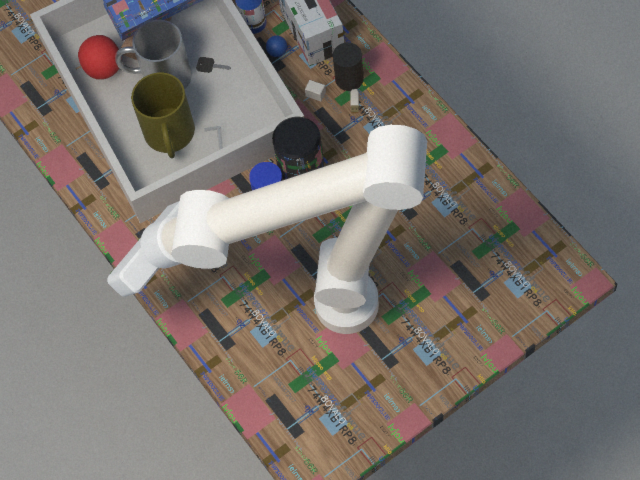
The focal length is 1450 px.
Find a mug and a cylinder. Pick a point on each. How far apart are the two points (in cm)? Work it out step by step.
Mug: at (158, 46), depth ≈ 238.5 cm
Cylinder: at (348, 66), depth ≈ 230.8 cm
Offset in the image plane ≈ 31.3 cm
Depth offset = 238.5 - 230.8 = 7.7 cm
Straight-line distance = √(offset in the image plane² + depth offset²) = √(31.3² + 7.7²) = 32.2 cm
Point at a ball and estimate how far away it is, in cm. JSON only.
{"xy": [276, 46], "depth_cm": 238.1}
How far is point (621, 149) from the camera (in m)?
2.985
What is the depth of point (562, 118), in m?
3.026
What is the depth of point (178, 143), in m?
2.325
